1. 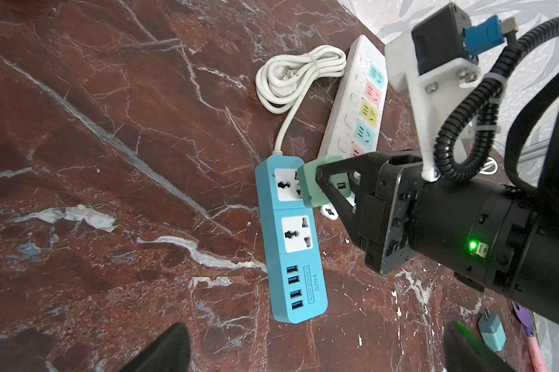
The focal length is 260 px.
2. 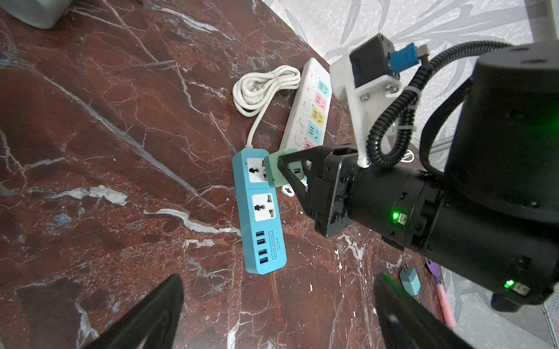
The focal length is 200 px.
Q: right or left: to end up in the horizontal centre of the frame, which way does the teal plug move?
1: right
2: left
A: 2
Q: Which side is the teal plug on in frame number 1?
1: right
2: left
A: 1
